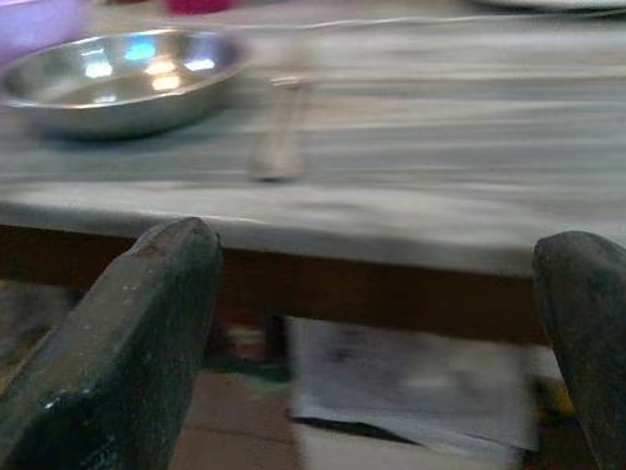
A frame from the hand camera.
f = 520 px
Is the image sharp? No, much of the scene is blurred, especially the countertop.
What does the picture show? A gripper's two dark fingers face a pale streaked countertop holding a shiny metal bowl and a slim utensil, with papers or boxes stored below.
please estimate depth for pixel (490, 59)
Answer in mm. I'd estimate 394 millimeters.
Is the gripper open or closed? The gripper is open, with its fingers wide apart.
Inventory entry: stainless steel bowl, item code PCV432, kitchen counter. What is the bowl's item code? The bowl's item code is PCV432.
Using depth, how far is the slim utensil at (281, 127) from pixel (543, 310)? Answer in mm. roughly 233 millimeters
